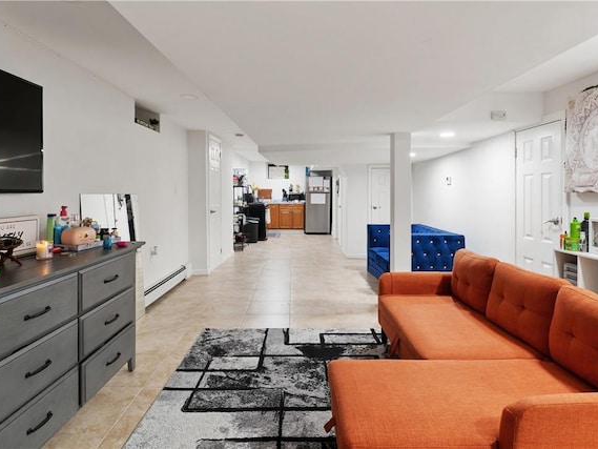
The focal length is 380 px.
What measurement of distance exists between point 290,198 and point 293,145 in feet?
27.7

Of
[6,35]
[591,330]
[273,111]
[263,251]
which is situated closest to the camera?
[591,330]

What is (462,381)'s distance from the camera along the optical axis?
1684mm

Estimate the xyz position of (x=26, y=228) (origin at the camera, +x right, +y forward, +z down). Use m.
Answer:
(-1.69, 2.38, 0.03)

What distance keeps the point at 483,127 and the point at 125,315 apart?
415 centimetres

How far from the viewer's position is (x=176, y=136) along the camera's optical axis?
5561 millimetres

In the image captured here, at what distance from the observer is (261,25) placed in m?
1.64

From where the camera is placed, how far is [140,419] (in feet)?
7.18

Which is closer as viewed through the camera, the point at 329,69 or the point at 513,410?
the point at 513,410

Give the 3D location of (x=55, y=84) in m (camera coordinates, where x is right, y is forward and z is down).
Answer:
(-1.81, 2.84, -1.04)

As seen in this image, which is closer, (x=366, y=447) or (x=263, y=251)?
(x=366, y=447)

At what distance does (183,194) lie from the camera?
19.4 feet

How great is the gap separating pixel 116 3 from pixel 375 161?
625cm

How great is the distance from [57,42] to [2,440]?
95.8 inches

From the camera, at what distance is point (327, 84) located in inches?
97.8

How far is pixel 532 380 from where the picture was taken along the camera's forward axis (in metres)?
1.70

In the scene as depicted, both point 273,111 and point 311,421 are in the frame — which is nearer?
point 311,421

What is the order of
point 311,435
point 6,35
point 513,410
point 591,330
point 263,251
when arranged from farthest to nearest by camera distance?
point 263,251, point 6,35, point 311,435, point 591,330, point 513,410

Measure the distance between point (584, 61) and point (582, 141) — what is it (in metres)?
0.70

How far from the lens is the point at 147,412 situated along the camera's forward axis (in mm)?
2241

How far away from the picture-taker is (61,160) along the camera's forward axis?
293 centimetres

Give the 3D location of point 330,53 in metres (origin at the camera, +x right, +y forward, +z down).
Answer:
(0.16, 1.95, -0.88)

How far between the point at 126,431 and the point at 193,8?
2118 millimetres
